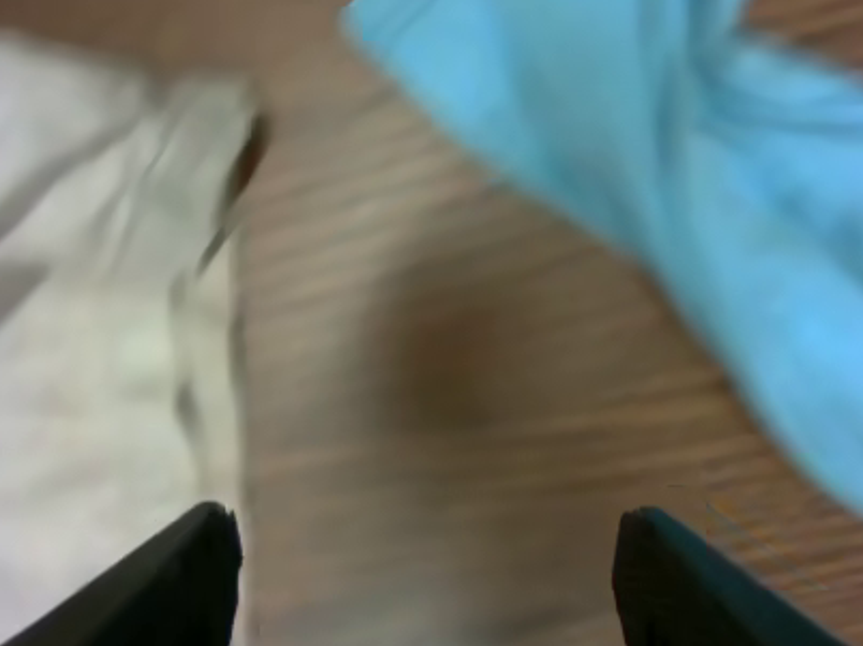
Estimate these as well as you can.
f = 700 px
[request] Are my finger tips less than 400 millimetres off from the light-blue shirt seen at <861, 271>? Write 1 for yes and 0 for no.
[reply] 1
